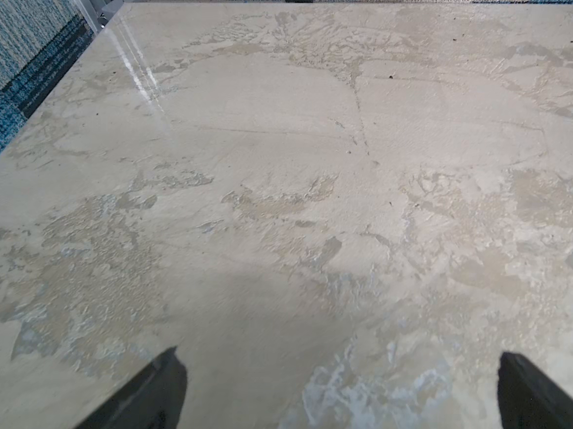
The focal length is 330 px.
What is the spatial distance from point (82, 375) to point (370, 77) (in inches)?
10.27

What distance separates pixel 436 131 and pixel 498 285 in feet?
0.375

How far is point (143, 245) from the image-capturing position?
21.5 centimetres

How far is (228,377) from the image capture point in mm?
168

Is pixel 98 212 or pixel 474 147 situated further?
pixel 98 212

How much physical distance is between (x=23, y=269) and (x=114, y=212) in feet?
0.167

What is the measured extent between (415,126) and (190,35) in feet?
0.797

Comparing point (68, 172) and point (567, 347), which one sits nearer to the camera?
point (567, 347)

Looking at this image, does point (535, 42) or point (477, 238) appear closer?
point (477, 238)

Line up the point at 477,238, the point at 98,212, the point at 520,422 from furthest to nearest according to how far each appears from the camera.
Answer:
the point at 98,212, the point at 477,238, the point at 520,422

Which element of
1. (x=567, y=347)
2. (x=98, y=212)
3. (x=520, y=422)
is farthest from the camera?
(x=98, y=212)

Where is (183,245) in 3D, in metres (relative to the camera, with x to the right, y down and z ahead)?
(-0.057, 0.016, 0.210)

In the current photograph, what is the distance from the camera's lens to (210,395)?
16.5cm

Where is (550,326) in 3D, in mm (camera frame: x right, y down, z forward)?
(132, 53, 148)

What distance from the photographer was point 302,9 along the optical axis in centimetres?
34.3

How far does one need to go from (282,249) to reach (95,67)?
25.6cm

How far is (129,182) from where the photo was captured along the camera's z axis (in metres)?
0.244

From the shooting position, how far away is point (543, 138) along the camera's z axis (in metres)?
0.206

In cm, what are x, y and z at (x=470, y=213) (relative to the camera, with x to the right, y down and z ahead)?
(11.4, 0.0, 18.8)

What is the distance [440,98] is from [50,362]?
0.285 m

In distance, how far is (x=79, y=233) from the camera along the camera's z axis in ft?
0.745

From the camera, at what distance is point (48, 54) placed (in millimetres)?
364

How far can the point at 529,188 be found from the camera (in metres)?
0.188
